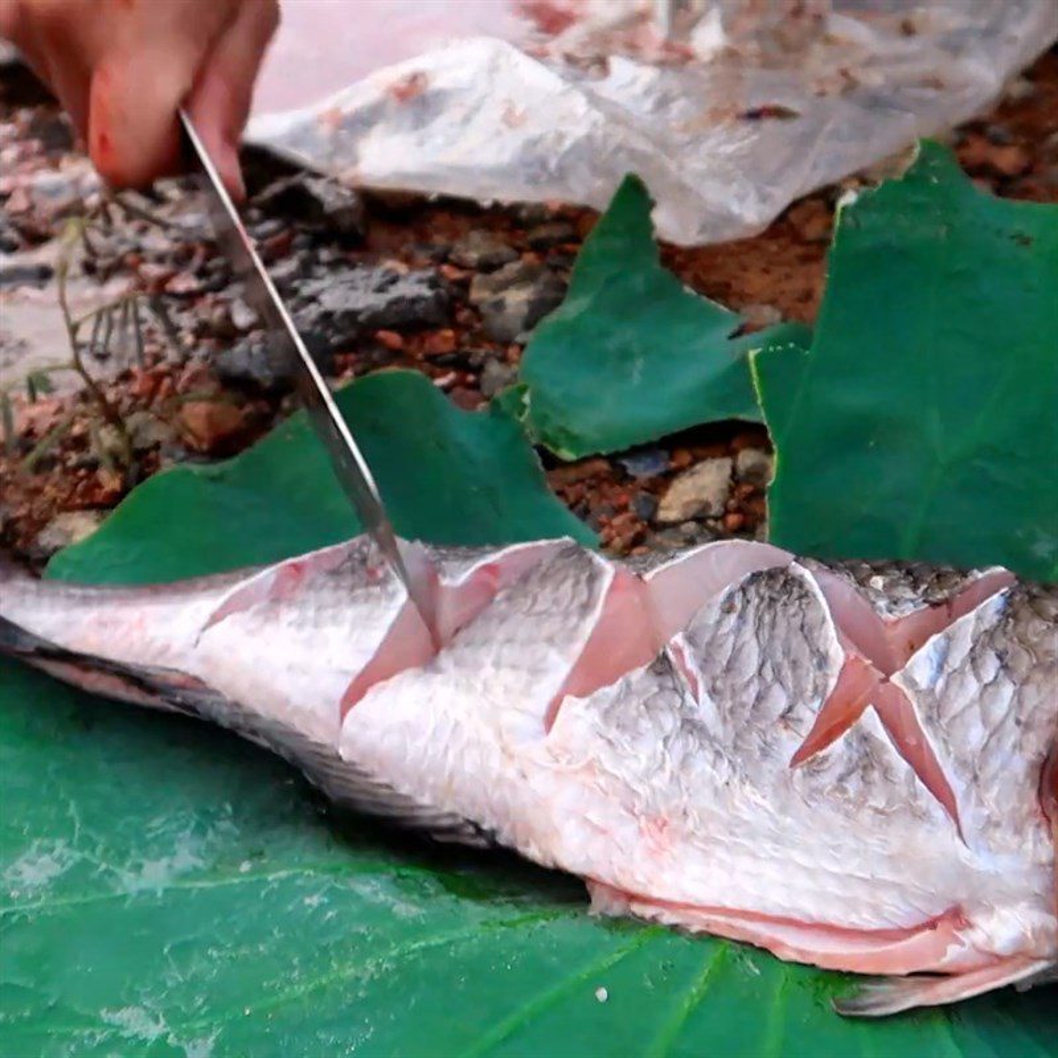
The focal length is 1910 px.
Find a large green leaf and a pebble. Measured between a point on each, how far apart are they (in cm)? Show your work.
Large green leaf: at (310, 503), depth ≈ 59.0 cm
Pebble: at (369, 303), depth ≈ 72.3 cm
Gap across the image ≈ 7.8 cm
Depth gap = 72.3 − 59.0 = 13.3 cm
Distance = √(gap across the image² + depth gap²) = √(7.8² + 13.3²) = 15.4 cm
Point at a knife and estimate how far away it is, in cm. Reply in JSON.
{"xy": [303, 364], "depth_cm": 52.0}
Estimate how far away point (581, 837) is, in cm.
47.3
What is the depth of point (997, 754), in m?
0.443
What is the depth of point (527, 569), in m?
0.517
